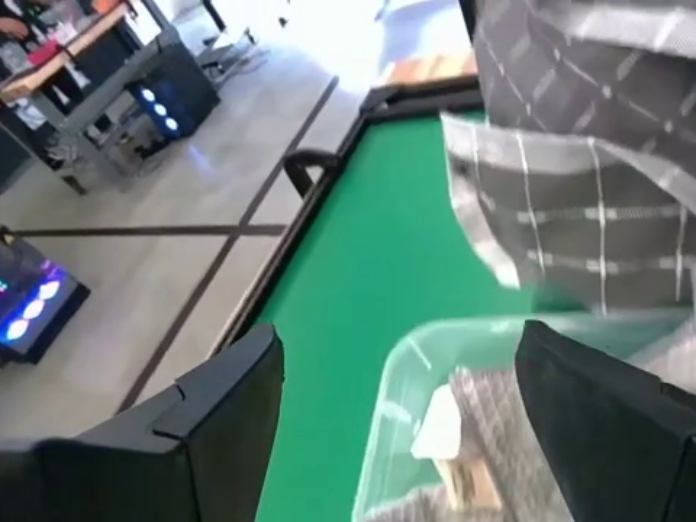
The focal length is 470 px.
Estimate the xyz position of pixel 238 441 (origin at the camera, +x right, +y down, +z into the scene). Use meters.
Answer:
(-0.018, 0.029, 0.075)

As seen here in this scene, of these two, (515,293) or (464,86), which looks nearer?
(515,293)

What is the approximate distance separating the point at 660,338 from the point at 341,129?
2422mm

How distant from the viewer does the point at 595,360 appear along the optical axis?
0.268ft

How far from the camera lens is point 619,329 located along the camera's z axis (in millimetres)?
220

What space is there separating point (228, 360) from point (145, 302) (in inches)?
93.44

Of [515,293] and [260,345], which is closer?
[260,345]

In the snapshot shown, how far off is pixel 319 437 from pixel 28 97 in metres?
3.300

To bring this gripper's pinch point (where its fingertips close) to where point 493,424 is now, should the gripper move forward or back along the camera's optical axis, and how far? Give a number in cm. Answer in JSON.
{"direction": "forward", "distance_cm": 12.4}

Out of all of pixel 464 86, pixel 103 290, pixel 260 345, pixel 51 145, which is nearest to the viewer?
pixel 260 345

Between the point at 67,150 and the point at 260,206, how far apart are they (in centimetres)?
197.0

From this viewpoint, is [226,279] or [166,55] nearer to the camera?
[226,279]

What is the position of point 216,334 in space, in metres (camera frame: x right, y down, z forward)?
(-0.525, 0.293, 1.884)

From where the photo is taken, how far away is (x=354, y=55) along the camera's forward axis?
3.052 metres

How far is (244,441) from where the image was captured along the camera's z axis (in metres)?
0.078

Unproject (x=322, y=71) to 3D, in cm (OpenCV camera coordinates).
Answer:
(-16.7, -124.5, 309.5)

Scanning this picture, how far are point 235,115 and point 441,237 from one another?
303.2cm

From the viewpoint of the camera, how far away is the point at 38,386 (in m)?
2.195

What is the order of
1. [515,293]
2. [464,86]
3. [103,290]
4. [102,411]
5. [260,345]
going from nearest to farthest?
1. [260,345]
2. [515,293]
3. [464,86]
4. [102,411]
5. [103,290]

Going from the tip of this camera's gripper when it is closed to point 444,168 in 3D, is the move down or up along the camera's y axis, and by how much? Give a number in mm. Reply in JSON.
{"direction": "up", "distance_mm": 136}

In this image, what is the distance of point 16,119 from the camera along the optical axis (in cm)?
324.9

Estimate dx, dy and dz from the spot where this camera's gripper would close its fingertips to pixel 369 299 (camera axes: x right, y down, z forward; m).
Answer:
(0.011, 0.021, 0.392)

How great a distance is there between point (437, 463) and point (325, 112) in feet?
8.722

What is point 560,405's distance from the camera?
0.278 ft

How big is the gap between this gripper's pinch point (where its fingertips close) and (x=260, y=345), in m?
0.035

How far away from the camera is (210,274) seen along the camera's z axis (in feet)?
7.120

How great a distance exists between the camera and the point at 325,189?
66.0 centimetres
